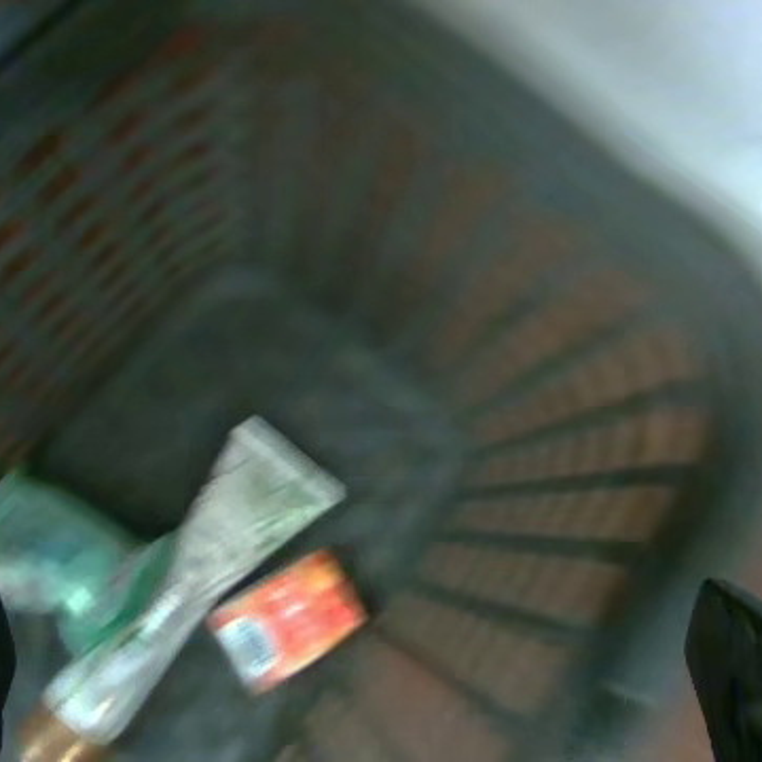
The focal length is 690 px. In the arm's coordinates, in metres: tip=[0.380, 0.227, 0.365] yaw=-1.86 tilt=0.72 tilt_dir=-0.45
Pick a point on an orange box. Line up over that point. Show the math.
Orange box: pixel (280, 625)
Going straight down, the gripper lands at: (276, 576)
Offset right in the image ≈ 0.003 m
Offset up in the image ≈ -0.028 m
Image right, in the arm's axes = (cos(yaw), sin(yaw)) = (cos(-1.86), sin(-1.86)) = (-0.285, -0.958)
Image up, in the arm's axes = (-sin(yaw), cos(yaw)) = (0.958, -0.285)
Move = offset right × image right + offset up × image up = 0.003 × (-0.285, -0.958) + (-0.028) × (0.958, -0.285) = (-0.028, 0.005) m
Target = tip + move = (0.380, 0.227) + (-0.028, 0.005) = (0.352, 0.232) m
Distance to move = √((-0.028)² + 0.005²) = 0.028 m
Lined up to begin with (within 0.02 m)? 0.028 ≥ 0.02, so no
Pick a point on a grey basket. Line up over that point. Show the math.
Grey basket: pixel (187, 214)
Going straight down, the gripper lands at: (276, 576)
Offset right in the image ≈ -0.060 m
Offset up in the image ≈ 0.197 m
Image right, in the arm's axes = (cos(yaw), sin(yaw)) = (cos(-1.86), sin(-1.86)) = (-0.285, -0.958)
Image up, in the arm's axes = (-sin(yaw), cos(yaw)) = (0.958, -0.285)
Move = offset right × image right + offset up × image up = -0.060 × (-0.285, -0.958) + 0.197 × (0.958, -0.285) = (0.206, 0.001) m
Target = tip + move = (0.380, 0.227) + (0.206, 0.001) = (0.586, 0.228) m
Distance to move = √(0.206² + 0.001²) = 0.206 m
Lined up to begin with (within 0.02 m)? 0.206 ≥ 0.02, so no
